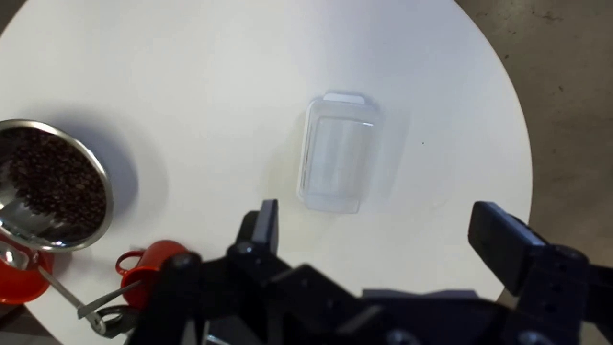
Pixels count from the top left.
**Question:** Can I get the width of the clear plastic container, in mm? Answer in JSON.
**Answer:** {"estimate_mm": 109}

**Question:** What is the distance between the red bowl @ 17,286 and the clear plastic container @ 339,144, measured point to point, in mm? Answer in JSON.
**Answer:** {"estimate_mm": 578}

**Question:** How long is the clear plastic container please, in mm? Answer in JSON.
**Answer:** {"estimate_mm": 184}

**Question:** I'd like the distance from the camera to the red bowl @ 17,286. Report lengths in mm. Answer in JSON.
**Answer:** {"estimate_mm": 582}

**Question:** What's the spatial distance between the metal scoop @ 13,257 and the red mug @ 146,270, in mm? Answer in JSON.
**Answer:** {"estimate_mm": 235}

